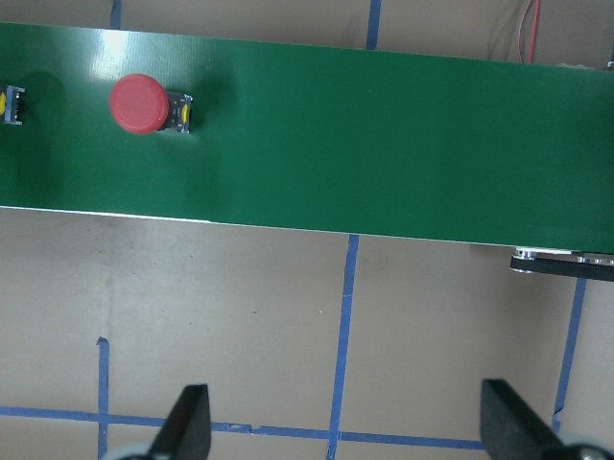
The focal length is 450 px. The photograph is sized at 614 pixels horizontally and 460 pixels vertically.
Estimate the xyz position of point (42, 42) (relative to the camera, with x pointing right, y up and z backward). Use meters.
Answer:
(-0.208, 0.148, -0.346)

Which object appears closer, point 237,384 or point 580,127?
point 580,127

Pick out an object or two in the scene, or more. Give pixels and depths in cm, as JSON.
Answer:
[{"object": "red button", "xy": [133, 103], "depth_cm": 30.5}]

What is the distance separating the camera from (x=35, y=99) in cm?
35.2

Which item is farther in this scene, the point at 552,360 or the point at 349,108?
the point at 552,360

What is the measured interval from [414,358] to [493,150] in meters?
0.23

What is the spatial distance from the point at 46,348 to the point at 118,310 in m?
0.09

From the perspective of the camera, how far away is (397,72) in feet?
1.14

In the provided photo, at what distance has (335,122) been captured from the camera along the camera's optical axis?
1.165 ft

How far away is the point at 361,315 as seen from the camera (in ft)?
1.48

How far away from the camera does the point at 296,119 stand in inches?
13.97

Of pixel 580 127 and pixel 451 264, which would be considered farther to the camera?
pixel 451 264

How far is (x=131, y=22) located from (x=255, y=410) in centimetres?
40.0

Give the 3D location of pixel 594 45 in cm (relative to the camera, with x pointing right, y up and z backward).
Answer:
(26.9, 17.5, -41.6)

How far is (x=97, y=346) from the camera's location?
45.4cm

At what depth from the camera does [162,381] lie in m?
0.46

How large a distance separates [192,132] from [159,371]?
253 mm

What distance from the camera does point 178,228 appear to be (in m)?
0.44
